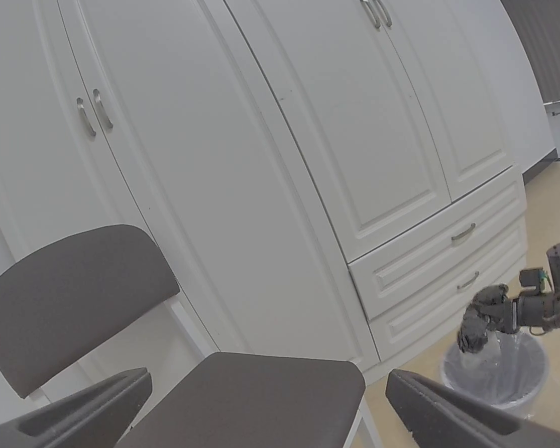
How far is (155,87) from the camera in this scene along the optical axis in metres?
0.532

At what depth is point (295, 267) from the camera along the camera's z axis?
64.1cm

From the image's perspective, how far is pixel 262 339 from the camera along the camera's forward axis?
64.4 cm

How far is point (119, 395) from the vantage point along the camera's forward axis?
2.49 inches

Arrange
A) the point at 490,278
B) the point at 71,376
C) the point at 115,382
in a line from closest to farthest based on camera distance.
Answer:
the point at 115,382 → the point at 71,376 → the point at 490,278

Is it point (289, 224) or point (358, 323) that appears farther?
point (358, 323)

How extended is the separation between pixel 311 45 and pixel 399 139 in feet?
1.099

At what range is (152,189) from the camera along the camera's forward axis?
21.83 inches

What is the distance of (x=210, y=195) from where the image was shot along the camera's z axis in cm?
58.4

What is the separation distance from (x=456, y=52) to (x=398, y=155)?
18.43 inches

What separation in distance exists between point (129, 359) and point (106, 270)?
0.311 metres

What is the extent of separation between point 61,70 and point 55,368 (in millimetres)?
675

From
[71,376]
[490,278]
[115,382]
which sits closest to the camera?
[115,382]

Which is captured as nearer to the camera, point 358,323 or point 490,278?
point 358,323

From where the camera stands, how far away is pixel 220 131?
0.574 meters

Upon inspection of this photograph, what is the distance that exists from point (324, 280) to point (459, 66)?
0.820 m

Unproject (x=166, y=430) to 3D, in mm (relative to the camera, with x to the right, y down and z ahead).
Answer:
(-184, 339, 328)

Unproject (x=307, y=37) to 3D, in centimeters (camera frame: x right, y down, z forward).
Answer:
(7.4, -47.5, 59.0)

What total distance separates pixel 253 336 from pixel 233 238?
26.3cm

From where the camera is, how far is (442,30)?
66.7 centimetres

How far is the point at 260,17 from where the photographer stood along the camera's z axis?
56.1 cm

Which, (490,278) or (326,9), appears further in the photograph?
(490,278)

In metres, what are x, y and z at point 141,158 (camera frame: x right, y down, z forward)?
(-0.312, -0.153, 0.543)
